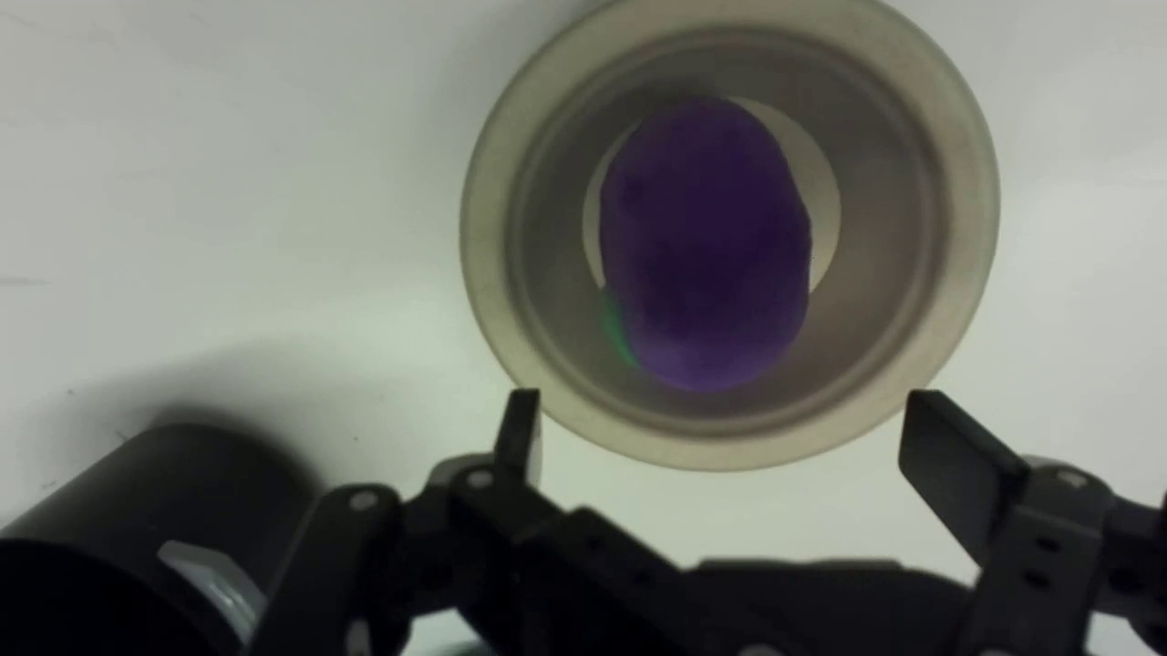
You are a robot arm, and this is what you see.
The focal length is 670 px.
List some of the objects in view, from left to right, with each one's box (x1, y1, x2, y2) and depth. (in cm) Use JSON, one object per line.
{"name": "black cylindrical container", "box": [0, 425, 315, 656], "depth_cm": 28.1}
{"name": "beige bowl", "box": [460, 0, 999, 470], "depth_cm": 18.8}
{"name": "purple oval object", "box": [600, 98, 811, 392], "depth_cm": 16.8}

